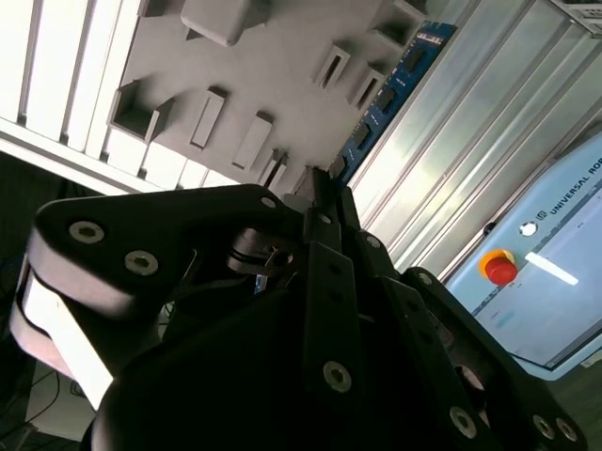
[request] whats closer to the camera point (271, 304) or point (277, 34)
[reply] point (271, 304)
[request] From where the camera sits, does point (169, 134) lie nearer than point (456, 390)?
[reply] no
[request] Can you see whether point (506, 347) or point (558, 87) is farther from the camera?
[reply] point (506, 347)
